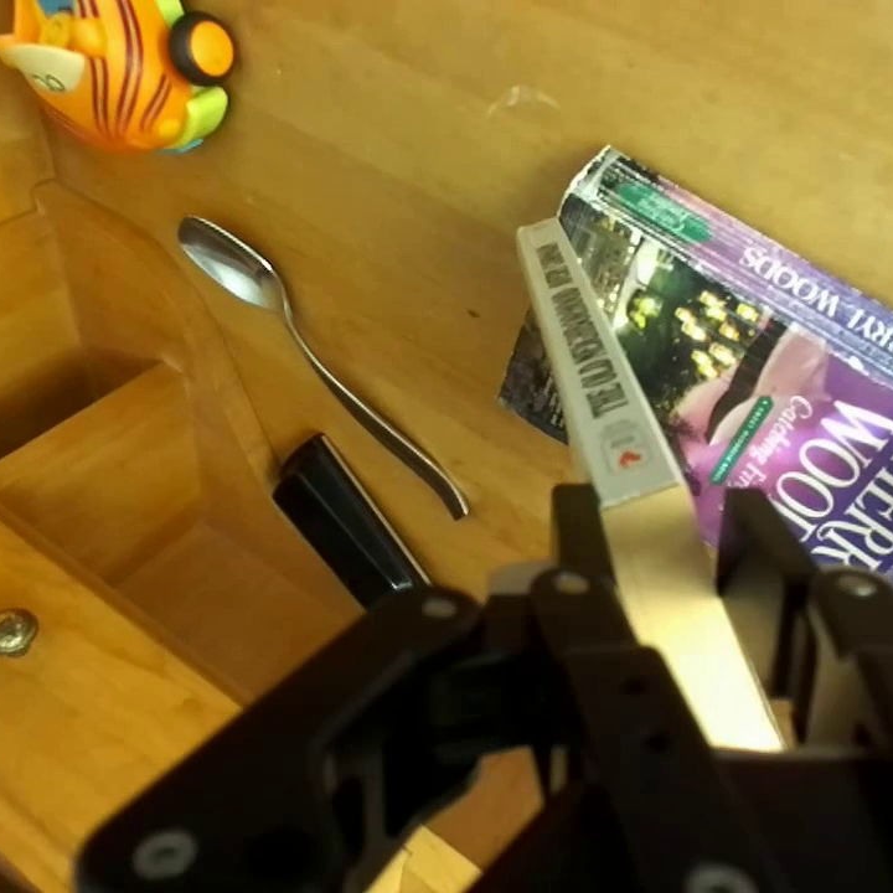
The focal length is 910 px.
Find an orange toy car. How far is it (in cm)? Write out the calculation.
Pixel: (125, 60)
Edges: (25, 75), (225, 75)
Size in the image = 225 - 25 = 200 px
Actual size ≈ 8.2 cm
Distance from the camera = focal length × actual size / size in the image = 910 × 8.2 / 200 = 37.3 cm
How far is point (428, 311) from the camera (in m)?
0.420
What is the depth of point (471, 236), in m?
0.380
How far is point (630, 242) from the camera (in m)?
0.303
